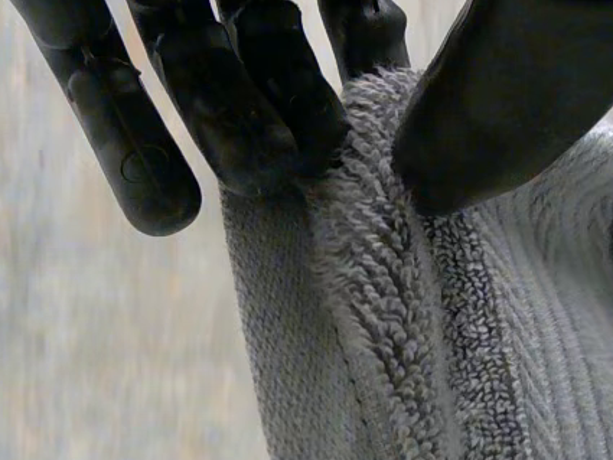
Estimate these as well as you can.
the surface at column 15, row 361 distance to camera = 56.3 centimeters.
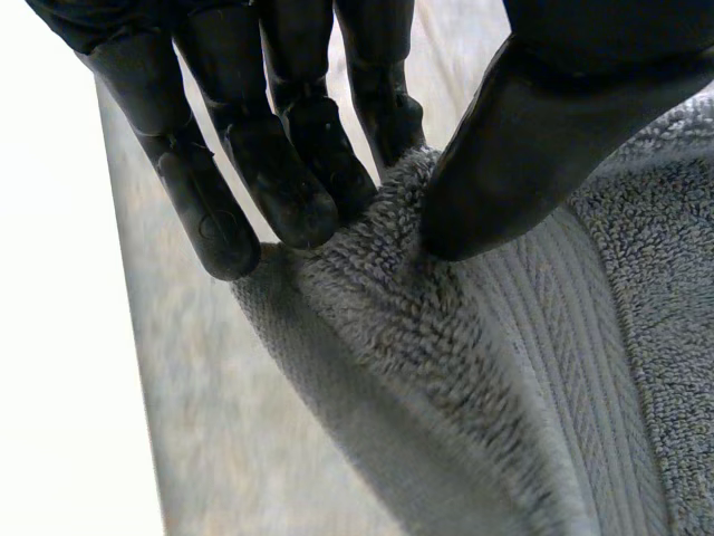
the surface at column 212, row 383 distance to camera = 60.7 centimeters.
